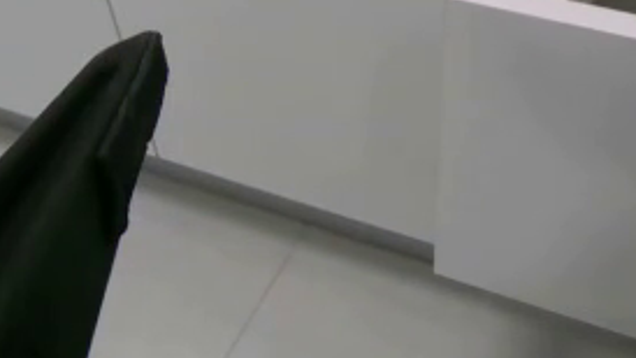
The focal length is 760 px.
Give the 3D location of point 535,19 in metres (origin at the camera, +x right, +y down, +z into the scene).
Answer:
(0.090, -0.066, 0.304)

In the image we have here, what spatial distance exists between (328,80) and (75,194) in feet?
1.77

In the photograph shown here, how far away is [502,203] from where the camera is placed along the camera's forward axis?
391 mm

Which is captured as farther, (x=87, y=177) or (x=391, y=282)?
(x=391, y=282)

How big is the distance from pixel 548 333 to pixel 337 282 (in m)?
0.22

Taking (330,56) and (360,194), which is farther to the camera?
(360,194)

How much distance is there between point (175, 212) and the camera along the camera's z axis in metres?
0.88

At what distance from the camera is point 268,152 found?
28.70 inches

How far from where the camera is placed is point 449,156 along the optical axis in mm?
386

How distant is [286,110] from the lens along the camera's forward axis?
2.225 feet

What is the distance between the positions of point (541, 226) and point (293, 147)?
35.0 centimetres

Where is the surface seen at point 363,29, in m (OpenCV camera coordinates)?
(0.035, -0.115, 0.575)

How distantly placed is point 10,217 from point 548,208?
0.32 m

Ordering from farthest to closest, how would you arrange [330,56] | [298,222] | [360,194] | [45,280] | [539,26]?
[298,222], [360,194], [330,56], [539,26], [45,280]

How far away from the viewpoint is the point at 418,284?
783 mm

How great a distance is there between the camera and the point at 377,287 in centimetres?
79.0

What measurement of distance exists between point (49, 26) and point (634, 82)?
1.954 feet

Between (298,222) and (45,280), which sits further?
(298,222)

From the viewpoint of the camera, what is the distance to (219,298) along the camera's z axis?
0.81m

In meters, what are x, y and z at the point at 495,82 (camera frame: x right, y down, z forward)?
(0.081, -0.044, 0.337)

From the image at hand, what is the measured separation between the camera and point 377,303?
0.78m

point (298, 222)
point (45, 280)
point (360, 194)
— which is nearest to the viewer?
point (45, 280)
